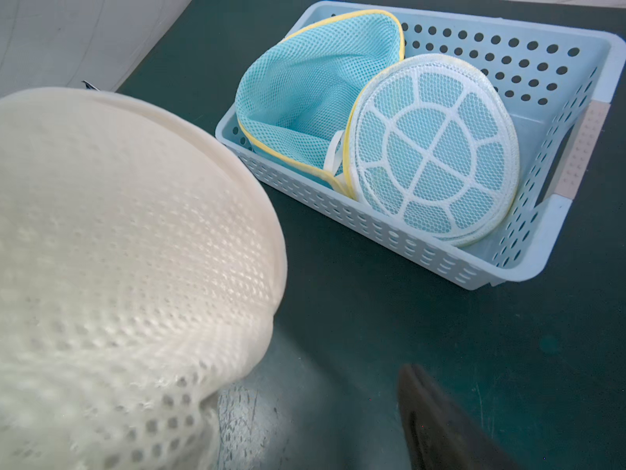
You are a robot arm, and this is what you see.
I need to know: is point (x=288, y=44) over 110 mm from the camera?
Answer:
Yes
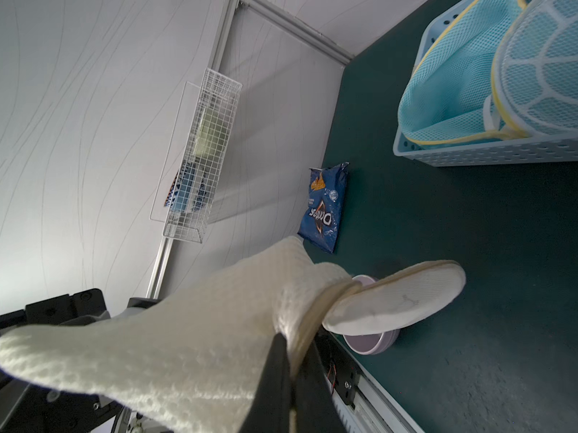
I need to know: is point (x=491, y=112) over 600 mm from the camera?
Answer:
No
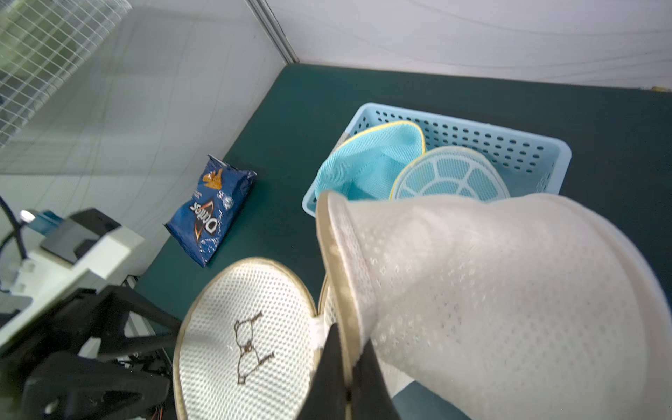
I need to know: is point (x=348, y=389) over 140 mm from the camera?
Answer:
No
